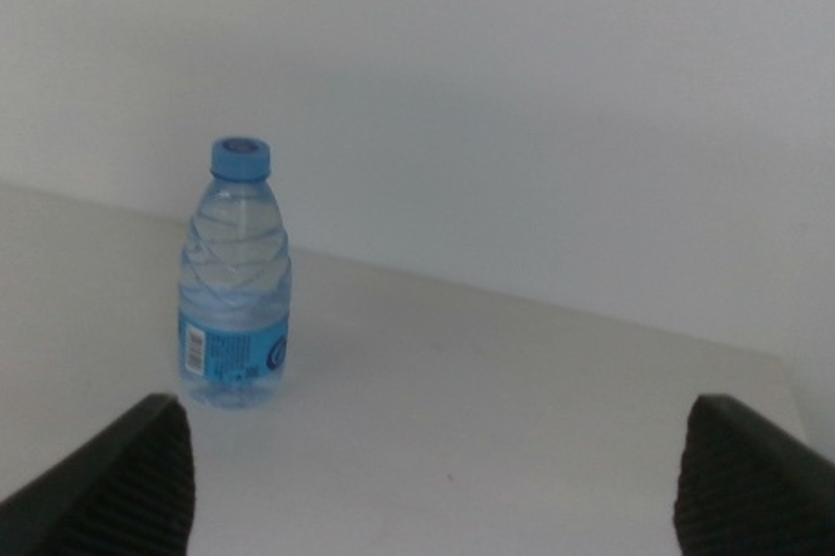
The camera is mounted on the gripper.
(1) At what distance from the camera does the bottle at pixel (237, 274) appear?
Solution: 45.3 centimeters.
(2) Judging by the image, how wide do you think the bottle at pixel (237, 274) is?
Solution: 6.1 centimeters.
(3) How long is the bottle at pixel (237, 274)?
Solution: 14.4 centimeters.
